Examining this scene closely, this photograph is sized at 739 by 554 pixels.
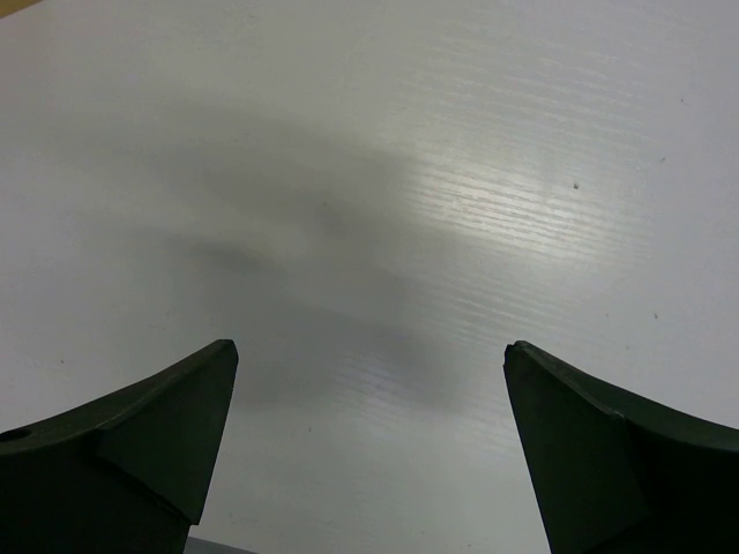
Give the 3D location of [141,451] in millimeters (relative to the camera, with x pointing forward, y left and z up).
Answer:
(88, 46, -33)

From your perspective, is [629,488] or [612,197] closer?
[629,488]

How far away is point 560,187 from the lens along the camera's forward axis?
21.1 cm

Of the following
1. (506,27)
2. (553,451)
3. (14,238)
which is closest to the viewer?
(553,451)

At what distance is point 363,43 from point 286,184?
7.1cm

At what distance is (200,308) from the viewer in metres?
0.225

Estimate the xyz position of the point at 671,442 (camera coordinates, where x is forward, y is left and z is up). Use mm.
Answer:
(67, -44, -24)

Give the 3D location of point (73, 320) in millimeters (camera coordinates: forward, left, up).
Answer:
(228, 154, -19)

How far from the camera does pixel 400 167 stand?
0.210m

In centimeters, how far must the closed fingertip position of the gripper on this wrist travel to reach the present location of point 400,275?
7.7

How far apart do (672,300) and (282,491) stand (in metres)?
0.223

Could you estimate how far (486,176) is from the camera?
0.210m

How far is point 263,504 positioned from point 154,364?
96 millimetres

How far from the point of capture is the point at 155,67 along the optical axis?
0.204 metres

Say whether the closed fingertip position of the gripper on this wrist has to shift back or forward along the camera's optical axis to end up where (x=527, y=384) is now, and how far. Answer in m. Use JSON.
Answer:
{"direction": "back", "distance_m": 0.020}

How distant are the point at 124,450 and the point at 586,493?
0.299 feet

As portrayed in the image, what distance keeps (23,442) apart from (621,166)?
9.12 inches

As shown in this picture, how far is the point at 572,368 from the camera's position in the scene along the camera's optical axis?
4.53 inches

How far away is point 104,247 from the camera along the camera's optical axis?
0.723 ft

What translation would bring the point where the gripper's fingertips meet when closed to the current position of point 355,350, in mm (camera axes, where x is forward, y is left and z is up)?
(79, 9, -12)

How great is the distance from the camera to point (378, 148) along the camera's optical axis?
8.23 inches

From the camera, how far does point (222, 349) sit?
13.6 cm

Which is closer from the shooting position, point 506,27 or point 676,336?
point 506,27

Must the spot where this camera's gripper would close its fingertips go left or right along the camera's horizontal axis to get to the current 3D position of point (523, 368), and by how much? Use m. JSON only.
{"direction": "right", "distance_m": 0.045}

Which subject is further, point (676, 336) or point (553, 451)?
point (676, 336)

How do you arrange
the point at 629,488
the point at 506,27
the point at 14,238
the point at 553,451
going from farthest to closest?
the point at 14,238, the point at 506,27, the point at 553,451, the point at 629,488

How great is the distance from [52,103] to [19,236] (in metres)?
0.066
